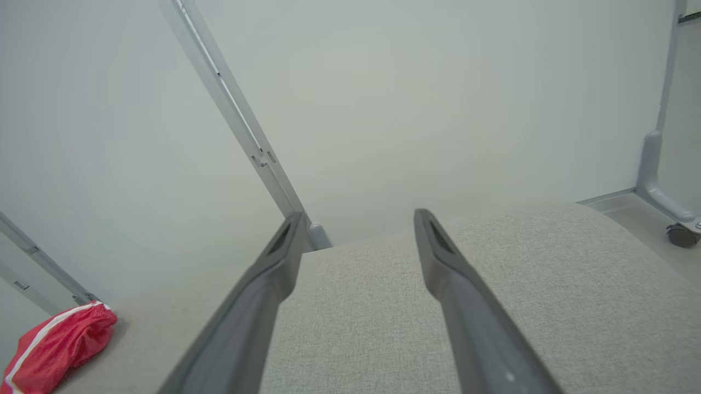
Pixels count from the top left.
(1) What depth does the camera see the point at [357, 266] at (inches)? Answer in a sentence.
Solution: The point at [357, 266] sits 17.3 inches from the camera.
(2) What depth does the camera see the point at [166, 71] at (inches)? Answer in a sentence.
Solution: The point at [166, 71] sits 26.0 inches from the camera.
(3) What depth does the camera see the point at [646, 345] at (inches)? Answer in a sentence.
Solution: The point at [646, 345] sits 8.8 inches from the camera.
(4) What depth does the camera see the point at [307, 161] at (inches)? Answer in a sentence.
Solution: The point at [307, 161] sits 29.5 inches from the camera.
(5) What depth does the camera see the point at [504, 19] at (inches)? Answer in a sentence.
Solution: The point at [504, 19] sits 21.6 inches from the camera.
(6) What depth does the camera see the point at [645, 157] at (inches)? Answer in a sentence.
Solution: The point at [645, 157] sits 26.1 inches from the camera.
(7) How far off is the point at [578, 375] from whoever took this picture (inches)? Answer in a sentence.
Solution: Along the camera's viewing axis, the point at [578, 375] is 8.8 inches out.
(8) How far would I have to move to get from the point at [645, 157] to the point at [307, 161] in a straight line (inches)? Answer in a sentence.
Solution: The point at [645, 157] and the point at [307, 161] sit about 34.7 inches from each other.
